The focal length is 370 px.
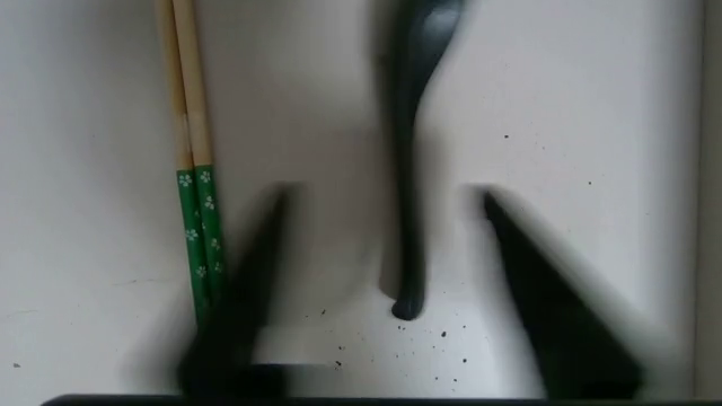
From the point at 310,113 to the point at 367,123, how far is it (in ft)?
0.083

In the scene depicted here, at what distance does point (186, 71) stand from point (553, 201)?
176 millimetres

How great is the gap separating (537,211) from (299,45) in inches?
5.24

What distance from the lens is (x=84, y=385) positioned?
0.156 metres

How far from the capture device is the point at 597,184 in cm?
17.9

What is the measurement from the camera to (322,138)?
0.163 m

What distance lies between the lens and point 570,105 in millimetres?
170

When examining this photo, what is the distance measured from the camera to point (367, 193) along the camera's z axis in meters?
0.165

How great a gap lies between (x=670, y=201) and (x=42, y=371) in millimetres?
294

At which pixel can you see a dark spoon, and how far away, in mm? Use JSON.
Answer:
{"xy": [407, 147], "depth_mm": 162}

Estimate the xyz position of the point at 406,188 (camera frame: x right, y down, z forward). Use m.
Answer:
(0.021, -0.006, 0.164)

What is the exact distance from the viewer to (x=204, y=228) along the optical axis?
15.2cm

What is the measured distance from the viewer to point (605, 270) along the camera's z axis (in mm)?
181

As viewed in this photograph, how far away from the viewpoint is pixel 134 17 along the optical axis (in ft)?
0.495

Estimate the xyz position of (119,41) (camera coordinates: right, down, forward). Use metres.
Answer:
(-0.099, -0.066, 0.151)
